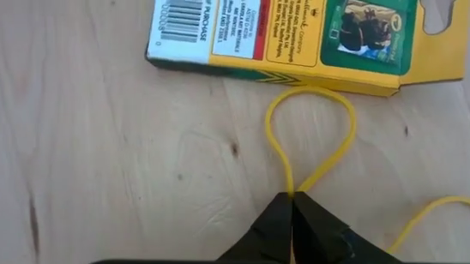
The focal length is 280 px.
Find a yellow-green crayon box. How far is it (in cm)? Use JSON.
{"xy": [312, 39], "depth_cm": 9.6}
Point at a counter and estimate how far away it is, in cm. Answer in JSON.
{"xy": [115, 171], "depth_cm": 10.7}
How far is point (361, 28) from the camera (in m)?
0.10
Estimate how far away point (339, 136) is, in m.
0.10
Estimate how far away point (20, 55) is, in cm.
11.0
